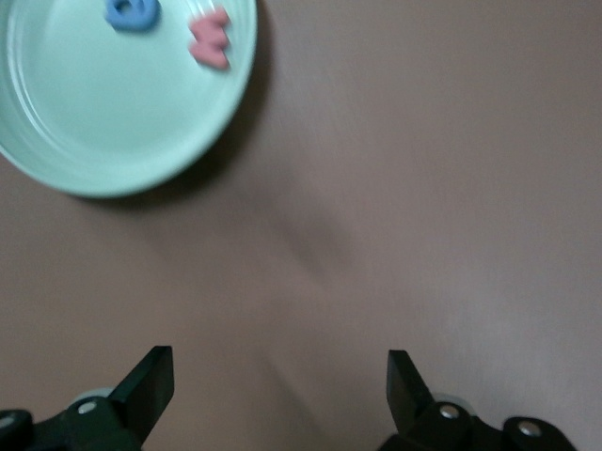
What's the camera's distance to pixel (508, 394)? 229 millimeters
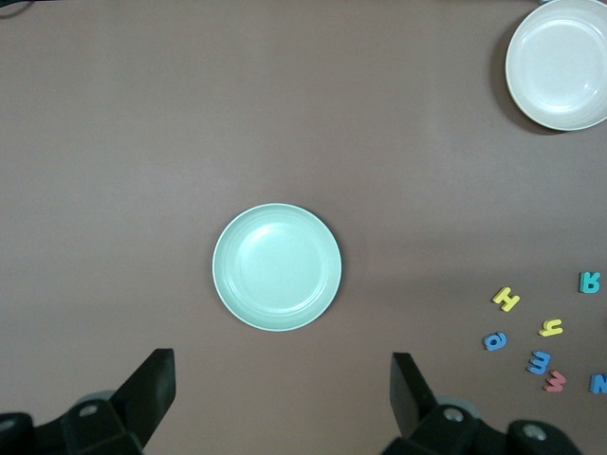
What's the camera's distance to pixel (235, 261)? 587 millimeters
